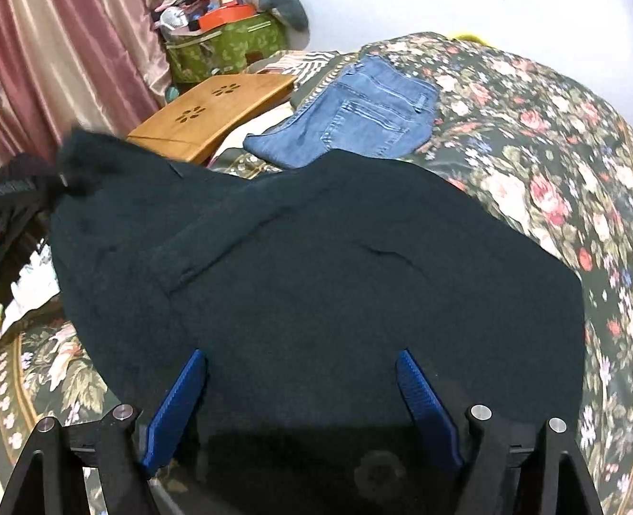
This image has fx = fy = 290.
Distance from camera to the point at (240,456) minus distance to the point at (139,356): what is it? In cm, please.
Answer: -2.6 centimetres
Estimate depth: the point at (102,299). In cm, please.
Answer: 13.3 centimetres
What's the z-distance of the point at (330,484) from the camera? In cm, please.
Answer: 8.4 centimetres
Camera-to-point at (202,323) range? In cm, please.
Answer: 12.6 centimetres
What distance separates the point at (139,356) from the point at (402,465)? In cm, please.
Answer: 12.4 centimetres
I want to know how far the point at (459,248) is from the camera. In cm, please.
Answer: 15.7 centimetres
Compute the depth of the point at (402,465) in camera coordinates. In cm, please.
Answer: 8.7 centimetres
